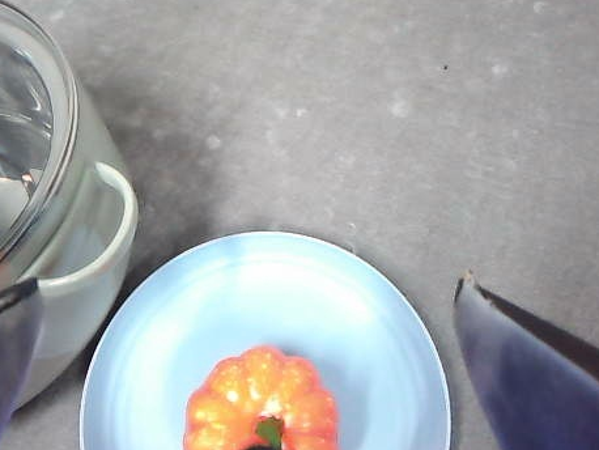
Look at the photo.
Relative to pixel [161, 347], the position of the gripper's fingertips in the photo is higher.
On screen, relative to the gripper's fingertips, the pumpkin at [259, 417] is lower.
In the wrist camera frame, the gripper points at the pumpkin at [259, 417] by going down.
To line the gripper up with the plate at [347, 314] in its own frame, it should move 6 centimeters to the right and 13 centimeters down.
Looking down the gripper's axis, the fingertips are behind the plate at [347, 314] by 19 centimeters.
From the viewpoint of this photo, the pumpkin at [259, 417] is 28 centimeters away.
